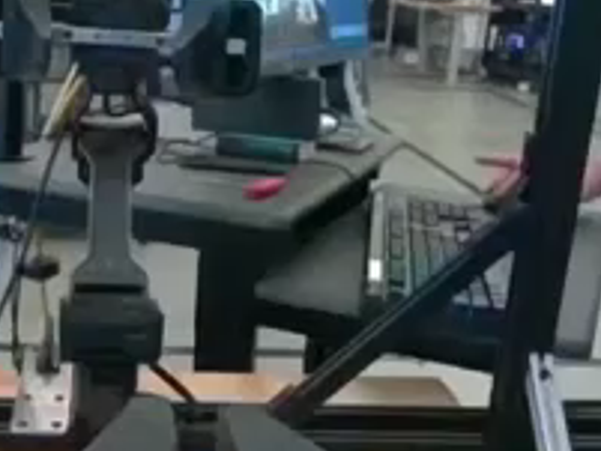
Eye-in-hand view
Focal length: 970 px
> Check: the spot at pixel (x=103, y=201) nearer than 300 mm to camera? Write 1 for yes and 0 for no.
0
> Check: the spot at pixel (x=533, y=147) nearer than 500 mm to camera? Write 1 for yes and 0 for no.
0
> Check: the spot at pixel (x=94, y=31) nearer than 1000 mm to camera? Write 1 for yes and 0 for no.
1
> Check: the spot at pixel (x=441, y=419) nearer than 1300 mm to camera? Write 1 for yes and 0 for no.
1
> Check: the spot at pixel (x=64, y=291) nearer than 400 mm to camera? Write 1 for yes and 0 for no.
0
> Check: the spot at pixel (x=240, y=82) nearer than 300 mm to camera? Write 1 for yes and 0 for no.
0
